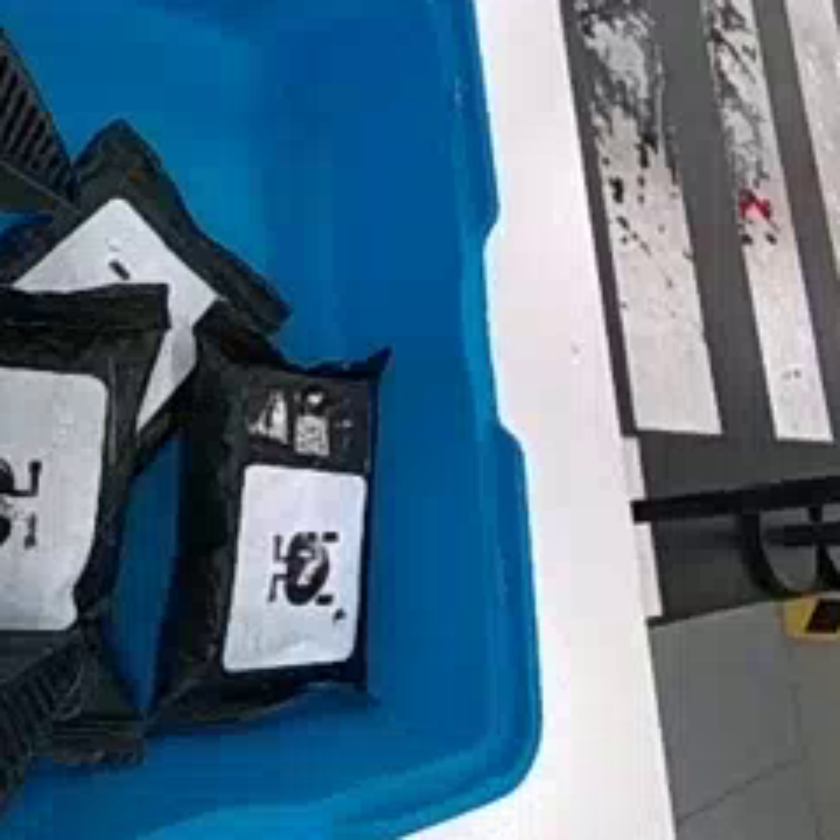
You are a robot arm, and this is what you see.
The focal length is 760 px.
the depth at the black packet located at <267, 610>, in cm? From where the picture was taken, the black packet located at <267, 610> is about 25.1 cm away.
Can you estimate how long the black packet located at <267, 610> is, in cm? The estimated length of the black packet located at <267, 610> is 12.3 cm.
